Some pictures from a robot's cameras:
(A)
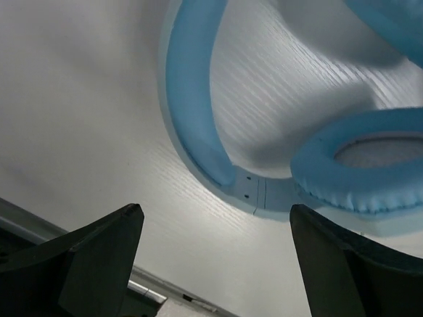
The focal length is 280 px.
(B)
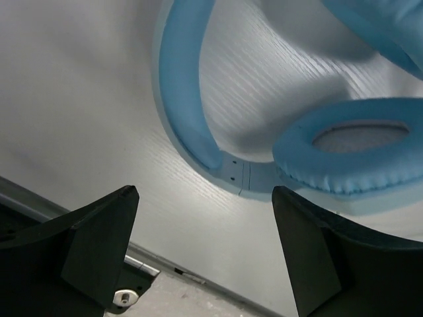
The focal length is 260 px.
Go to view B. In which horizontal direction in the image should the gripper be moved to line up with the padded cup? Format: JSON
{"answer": "right"}
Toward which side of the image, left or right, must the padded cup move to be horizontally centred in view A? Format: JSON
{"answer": "left"}
